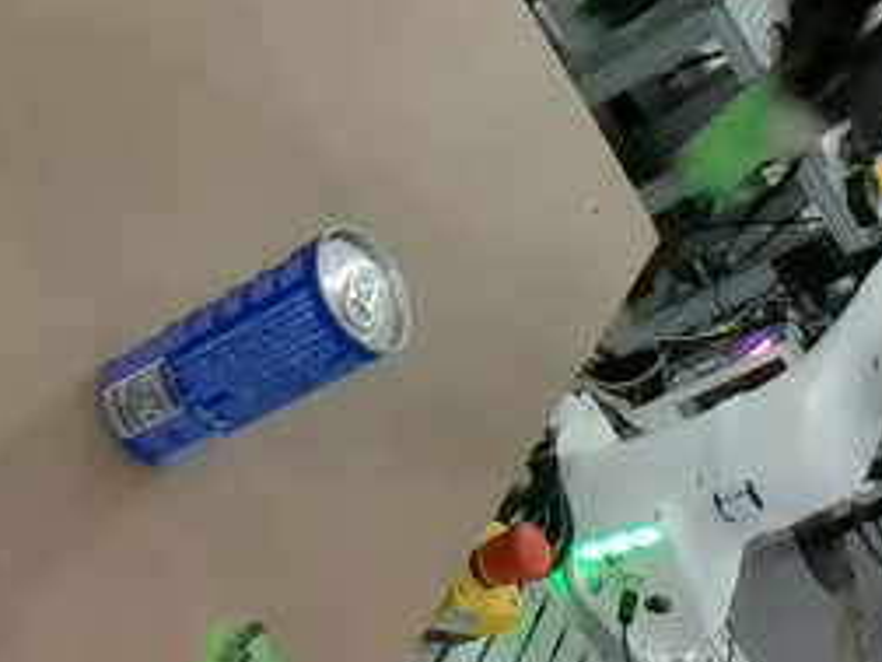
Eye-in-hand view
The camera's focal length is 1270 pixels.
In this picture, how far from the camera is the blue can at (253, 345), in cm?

Approximately 47.1 cm.

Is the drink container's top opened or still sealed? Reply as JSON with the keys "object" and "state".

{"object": "drink can", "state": "sealed"}

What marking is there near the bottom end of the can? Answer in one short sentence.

There is a pale rectangular label with a dark square code on it.

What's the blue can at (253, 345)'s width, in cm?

Approximately 4.9 cm.

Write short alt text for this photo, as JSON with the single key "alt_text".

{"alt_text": "A blue drink can on a plain brownish surface, with white robotic equipment, a red button on a yellow housing and cables beyond the edge."}

